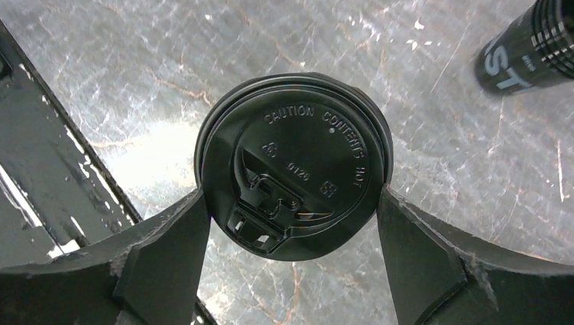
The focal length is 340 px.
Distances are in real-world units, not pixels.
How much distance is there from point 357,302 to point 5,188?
1.091 ft

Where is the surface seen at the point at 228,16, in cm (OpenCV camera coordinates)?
(-5.9, -14.9, 34.0)

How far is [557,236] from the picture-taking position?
1.177ft

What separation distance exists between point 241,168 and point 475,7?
1.251 feet

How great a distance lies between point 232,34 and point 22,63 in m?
0.193

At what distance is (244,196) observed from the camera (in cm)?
14.6

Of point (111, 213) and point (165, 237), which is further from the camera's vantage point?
point (111, 213)

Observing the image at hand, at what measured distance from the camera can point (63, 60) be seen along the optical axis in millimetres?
316

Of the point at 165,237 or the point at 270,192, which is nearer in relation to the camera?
the point at 165,237

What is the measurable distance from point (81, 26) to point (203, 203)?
28.9 centimetres

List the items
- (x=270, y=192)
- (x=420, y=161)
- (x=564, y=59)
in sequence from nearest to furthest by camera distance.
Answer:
(x=270, y=192) < (x=564, y=59) < (x=420, y=161)

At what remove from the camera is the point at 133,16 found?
0.328 meters

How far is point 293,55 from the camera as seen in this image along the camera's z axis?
13.53 inches

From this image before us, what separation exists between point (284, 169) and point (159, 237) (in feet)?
0.206

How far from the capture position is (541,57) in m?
0.274

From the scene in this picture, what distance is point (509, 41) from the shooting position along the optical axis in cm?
30.3

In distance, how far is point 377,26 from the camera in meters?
0.359

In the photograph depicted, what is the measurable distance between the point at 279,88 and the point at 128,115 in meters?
0.233

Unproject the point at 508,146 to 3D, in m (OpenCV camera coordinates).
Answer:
(0.248, -0.018, 0.363)

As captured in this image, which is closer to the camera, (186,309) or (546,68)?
(186,309)

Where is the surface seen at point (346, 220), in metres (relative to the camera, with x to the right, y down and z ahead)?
(0.026, 0.025, 0.147)

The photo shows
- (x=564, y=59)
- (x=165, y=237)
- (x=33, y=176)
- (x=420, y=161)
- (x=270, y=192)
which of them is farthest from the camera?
(x=420, y=161)

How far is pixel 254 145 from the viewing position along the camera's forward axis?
139mm
